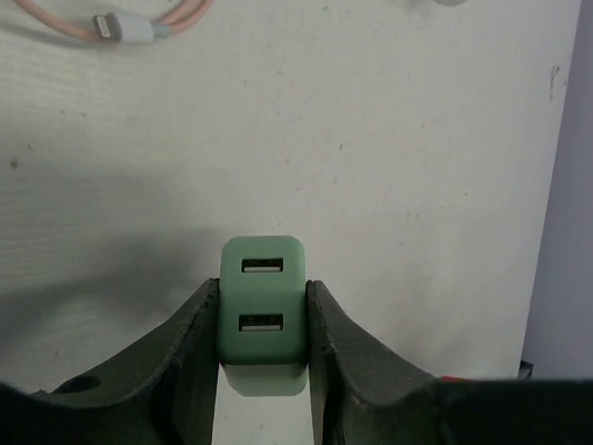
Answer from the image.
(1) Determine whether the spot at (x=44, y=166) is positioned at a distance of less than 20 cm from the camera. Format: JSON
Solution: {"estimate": true}
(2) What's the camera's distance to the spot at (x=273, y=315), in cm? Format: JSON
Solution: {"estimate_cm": 12.8}
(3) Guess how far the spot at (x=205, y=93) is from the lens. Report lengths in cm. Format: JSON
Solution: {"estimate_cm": 17.5}
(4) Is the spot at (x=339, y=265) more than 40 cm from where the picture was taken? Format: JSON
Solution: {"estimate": false}
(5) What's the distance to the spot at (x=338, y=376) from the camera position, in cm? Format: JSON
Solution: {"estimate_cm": 7.6}
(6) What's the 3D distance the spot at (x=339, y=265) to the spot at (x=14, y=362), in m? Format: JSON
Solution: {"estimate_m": 0.172}
